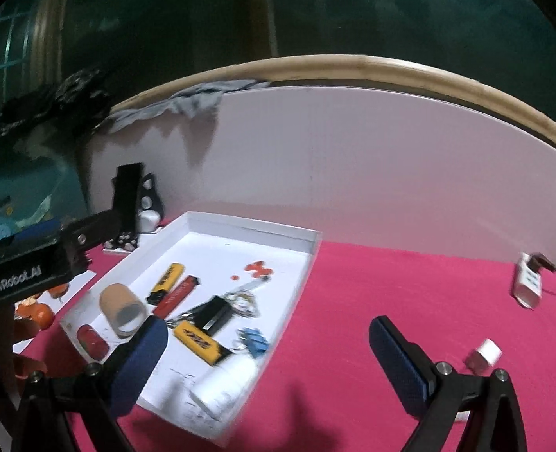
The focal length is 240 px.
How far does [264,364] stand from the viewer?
0.18m

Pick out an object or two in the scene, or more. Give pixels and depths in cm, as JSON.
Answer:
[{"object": "pink cloth", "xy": [387, 295], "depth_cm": 28.3}]

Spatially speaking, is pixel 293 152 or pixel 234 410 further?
pixel 293 152

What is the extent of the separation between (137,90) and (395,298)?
2.712ft

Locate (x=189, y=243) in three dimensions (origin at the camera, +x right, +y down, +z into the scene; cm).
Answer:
(-15.8, 3.0, 40.9)

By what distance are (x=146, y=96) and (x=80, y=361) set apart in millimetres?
474

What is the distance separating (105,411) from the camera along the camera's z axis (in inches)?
1.55

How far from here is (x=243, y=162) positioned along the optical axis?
38.5 cm

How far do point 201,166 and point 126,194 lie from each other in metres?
0.16

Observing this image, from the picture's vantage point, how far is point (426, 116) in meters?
0.27

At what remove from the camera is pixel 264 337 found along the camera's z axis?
0.24 metres

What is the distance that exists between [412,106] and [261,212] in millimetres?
302

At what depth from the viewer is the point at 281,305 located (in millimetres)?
281

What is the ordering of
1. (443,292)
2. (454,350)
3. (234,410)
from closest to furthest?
(234,410), (454,350), (443,292)

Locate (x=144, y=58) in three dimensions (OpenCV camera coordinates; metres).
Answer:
(-0.385, -0.512, 0.508)

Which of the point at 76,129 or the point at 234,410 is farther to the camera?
the point at 76,129

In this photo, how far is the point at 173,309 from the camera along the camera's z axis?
271 millimetres

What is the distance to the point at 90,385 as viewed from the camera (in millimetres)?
47
